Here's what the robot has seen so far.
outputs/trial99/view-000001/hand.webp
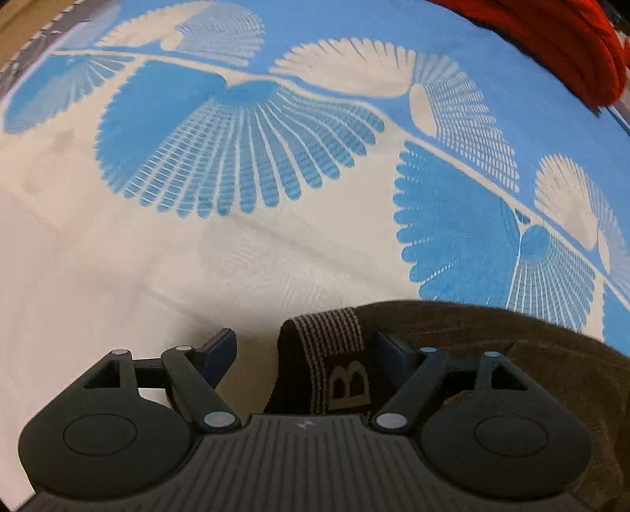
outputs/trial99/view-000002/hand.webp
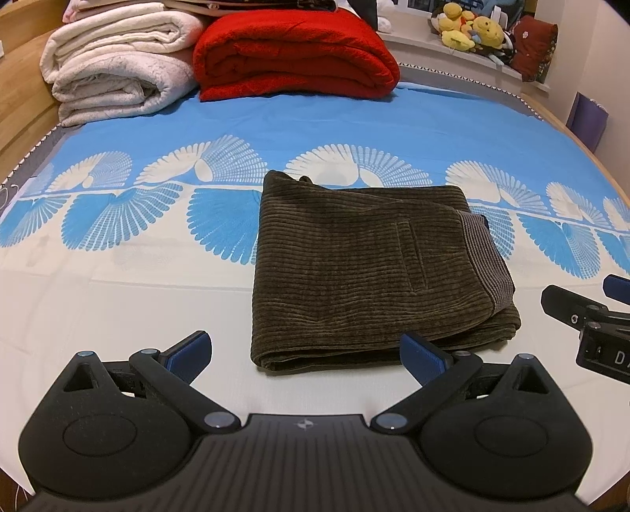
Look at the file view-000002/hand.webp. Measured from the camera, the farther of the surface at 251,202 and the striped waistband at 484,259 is the surface at 251,202.
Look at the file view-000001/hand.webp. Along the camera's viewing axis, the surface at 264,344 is 17.4 cm out.
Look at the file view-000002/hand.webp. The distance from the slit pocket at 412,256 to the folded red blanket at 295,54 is 64.2 cm.
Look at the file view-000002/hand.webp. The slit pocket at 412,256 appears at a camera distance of 32.5 cm.
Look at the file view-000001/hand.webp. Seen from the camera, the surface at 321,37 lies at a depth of 26.3 cm.
